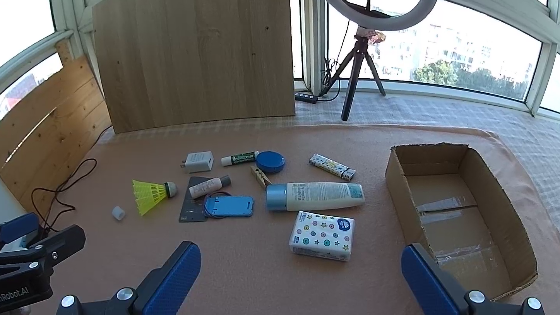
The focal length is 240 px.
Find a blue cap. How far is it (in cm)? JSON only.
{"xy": [270, 161], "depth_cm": 41.3}
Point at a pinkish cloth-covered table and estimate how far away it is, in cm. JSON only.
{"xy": [299, 313], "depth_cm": 24.6}
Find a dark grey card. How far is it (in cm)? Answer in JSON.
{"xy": [191, 209], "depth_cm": 36.3}
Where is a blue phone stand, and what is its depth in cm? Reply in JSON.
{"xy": [230, 207], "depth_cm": 35.8}
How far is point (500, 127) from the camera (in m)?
0.526
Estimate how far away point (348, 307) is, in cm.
24.9
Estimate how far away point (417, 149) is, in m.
0.357
